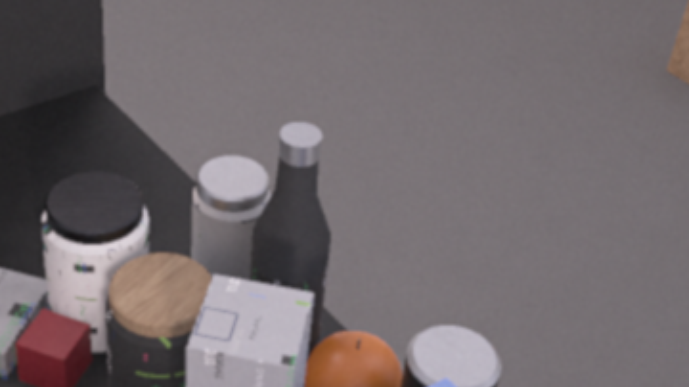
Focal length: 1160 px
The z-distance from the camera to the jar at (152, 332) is 32.8 inches.
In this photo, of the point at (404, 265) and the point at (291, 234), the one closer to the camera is the point at (291, 234).
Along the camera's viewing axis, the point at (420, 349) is 32.2 inches out.
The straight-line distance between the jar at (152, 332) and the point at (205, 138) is 55.1 inches.
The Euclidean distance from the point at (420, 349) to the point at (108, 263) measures 9.8 inches.
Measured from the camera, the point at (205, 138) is 87.1 inches away.
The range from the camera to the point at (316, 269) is 34.2 inches.
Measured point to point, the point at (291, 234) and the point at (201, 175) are 4.3 inches apart.
